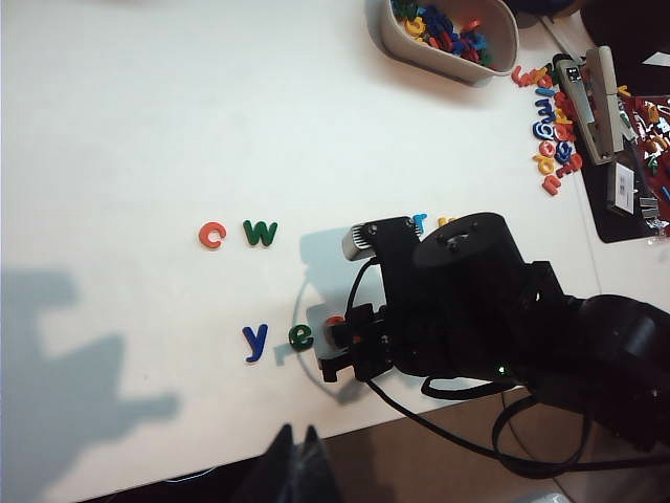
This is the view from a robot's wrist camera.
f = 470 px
What distance separates the surface at 154,77 from the camera?
A. 45 cm B. 94 cm
A
What distance separates the surface at 341,100 from the camera?
A. 235 cm B. 112 cm C. 493 cm D. 53 cm
D
What distance separates the surface at 613,299 from the camera?
A. 117 cm B. 13 cm C. 27 cm D. 56 cm
C
What distance separates the surface at 93,368 from the camera?
A. 38 cm B. 22 cm C. 12 cm D. 68 cm
A
What distance separates the surface at 542,377 from the camera?
A. 48 cm B. 27 cm
B
